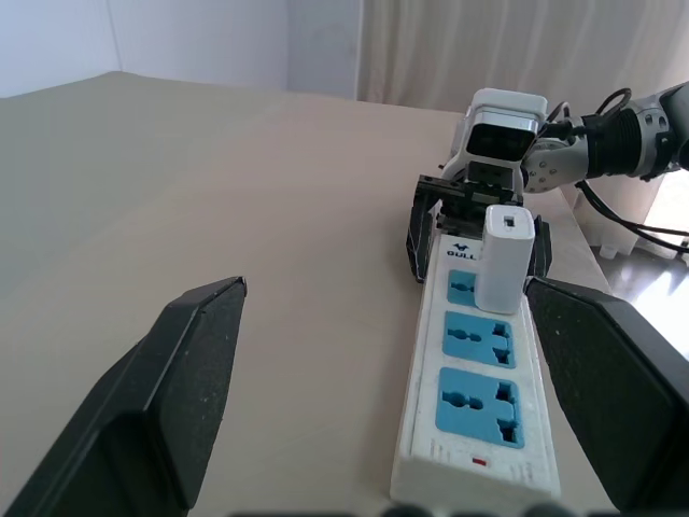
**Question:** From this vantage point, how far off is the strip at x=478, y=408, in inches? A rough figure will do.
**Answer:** Approximately 7 inches.

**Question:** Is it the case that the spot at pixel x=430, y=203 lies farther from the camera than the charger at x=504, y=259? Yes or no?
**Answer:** Yes.

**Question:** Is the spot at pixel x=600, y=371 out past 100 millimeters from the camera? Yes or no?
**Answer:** No.

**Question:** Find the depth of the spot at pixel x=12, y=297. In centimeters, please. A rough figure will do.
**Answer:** Approximately 28 centimeters.

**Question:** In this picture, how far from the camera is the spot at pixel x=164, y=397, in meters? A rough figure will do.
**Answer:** Approximately 0.06 meters.

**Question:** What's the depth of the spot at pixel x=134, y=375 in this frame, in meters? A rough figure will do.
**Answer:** Approximately 0.06 meters.

